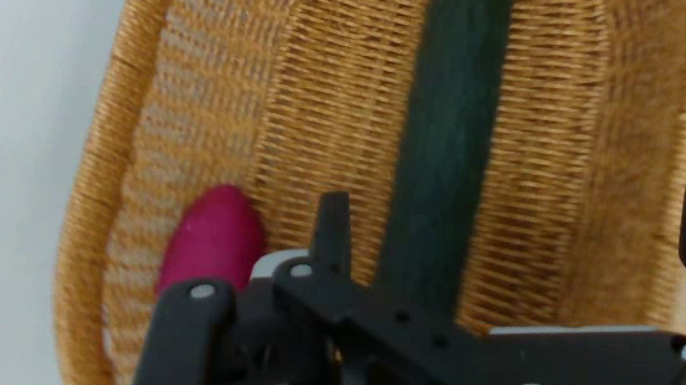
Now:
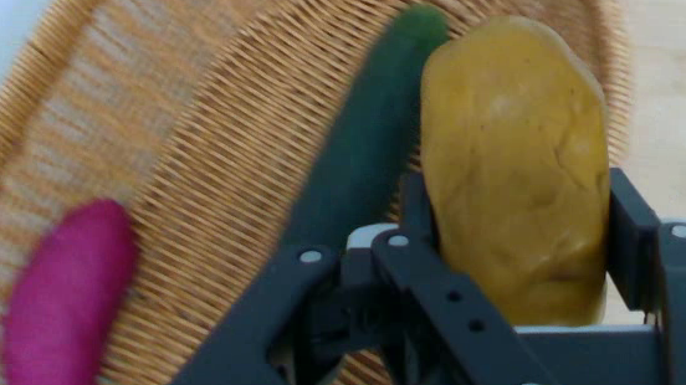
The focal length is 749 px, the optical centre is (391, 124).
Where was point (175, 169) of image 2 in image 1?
[275, 142]
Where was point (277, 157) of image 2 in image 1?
[369, 105]
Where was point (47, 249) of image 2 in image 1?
[181, 243]
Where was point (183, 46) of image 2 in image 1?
[252, 26]
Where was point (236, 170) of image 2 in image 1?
[334, 129]
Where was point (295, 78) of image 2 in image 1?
[366, 26]
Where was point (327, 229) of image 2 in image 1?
[441, 150]
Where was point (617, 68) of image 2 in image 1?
out of view
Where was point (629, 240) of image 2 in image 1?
on the gripper
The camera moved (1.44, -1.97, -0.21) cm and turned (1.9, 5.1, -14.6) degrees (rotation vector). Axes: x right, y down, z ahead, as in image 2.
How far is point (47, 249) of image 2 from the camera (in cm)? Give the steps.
Same point in image 1: (181, 243)
Lens distortion: small
Corrected for the turn = (181, 243) rotated by (-1.9, -5.1, 14.6) degrees = (79, 205)
Parallax in y = 205 - 249 = -44 px
Pixels from centre = 205 - 124 = 81 px
Depth = (focal length * move down - pixels from centre * move ahead) / parallax = (749 * (-1.97) - 81 * (-0.21)) / (-44) = (-1475.53 - (-17.01)) / (-44) = -1458.52 / (-44) = 33.1 cm
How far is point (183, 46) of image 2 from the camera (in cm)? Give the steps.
Same point in image 1: (252, 26)
Lens distortion: small
Corrected for the turn = (252, 26) rotated by (-1.9, -5.1, 14.6) degrees = (210, 8)
Parallax in y = 8 - 46 = -38 px
Pixels from centre = 8 - 124 = -116 px
Depth = (focal length * move down - pixels from centre * move ahead) / parallax = (749 * (-1.97) - (-116) * (-0.21)) / (-38) = (-1475.53 - 24.36) / (-38) = -1499.89 / (-38) = 39.5 cm
